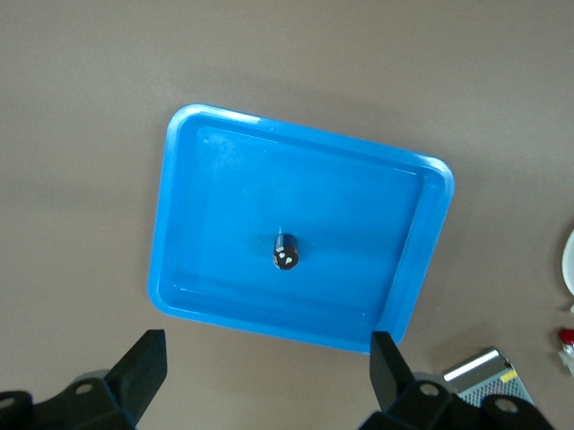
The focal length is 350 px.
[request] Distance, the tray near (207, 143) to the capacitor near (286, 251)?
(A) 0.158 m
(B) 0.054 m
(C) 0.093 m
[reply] A
